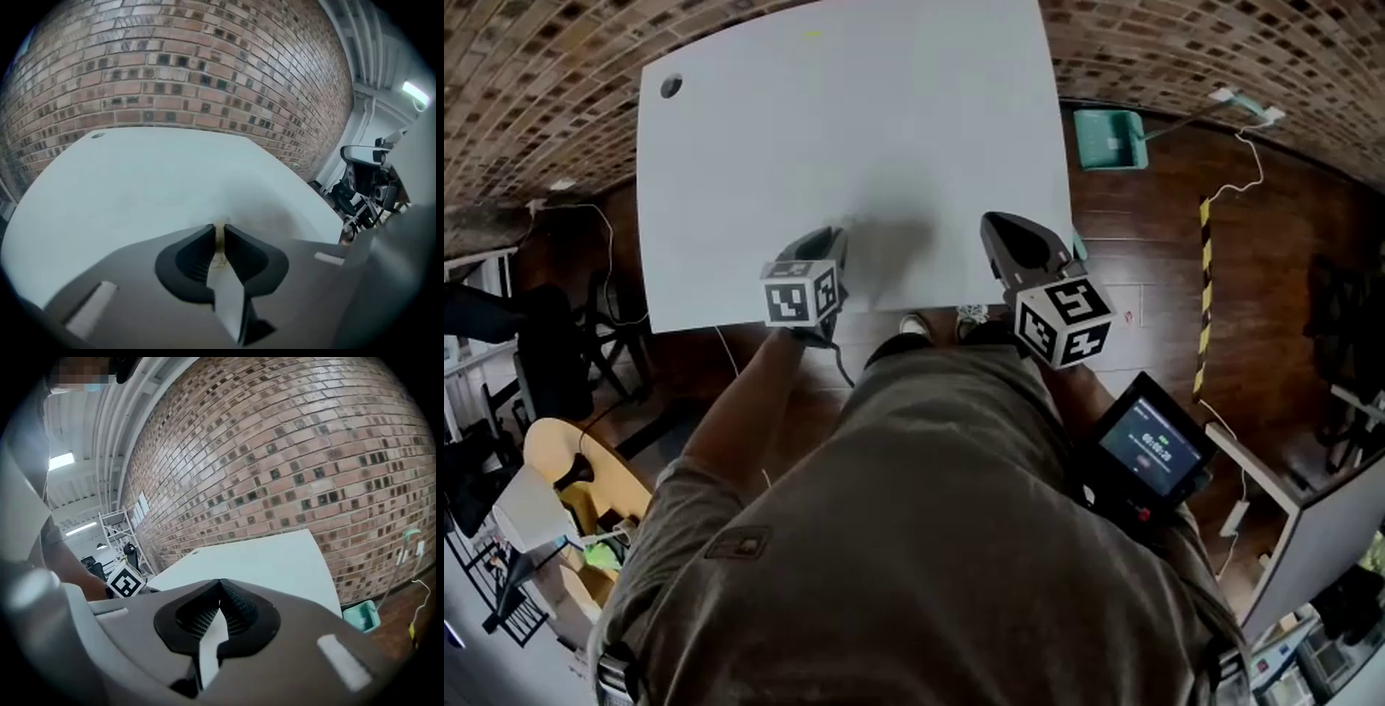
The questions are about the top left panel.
Query: How far is the point at (176, 205) from me, looking through this camera? Answer in centimeters. Round it. Just the number.
Result: 14
Query: For this image, determine the depth of the point at (189, 115). Answer in centimeters. Round it. Just the number.
Result: 42
Query: The point at (221, 97) and the point at (187, 203): distance? Answer in centimeters. Round it. Just the number.
Result: 49
Query: How much larger is the depth of the point at (263, 194) than that of the point at (258, 210)? Answer in centimeters. Round it. Just the number.
Result: 4
Query: what depth is the point at (187, 203) at
Answer in centimeters. Round it. Just the number.
Result: 15
Query: Tell me the distance from the viewpoint to the point at (214, 210). Answer in centimeters. Round it. Just the number.
Result: 15
Query: i need the depth for the point at (221, 97)
Answer in centimeters. Round it. Just the number.
Result: 42
Query: If you measured straight from the point at (176, 205) to the point at (263, 194) with a ruler, what would you get? Answer in centimeters. Round it. Just the number.
Result: 17
